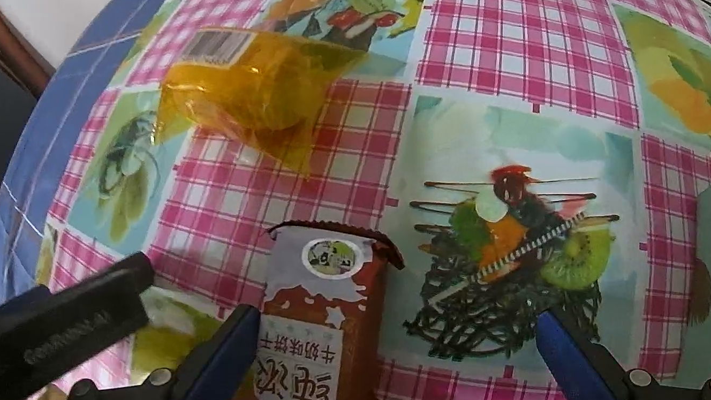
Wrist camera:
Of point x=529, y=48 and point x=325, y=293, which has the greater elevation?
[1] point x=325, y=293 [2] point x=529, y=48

[1]

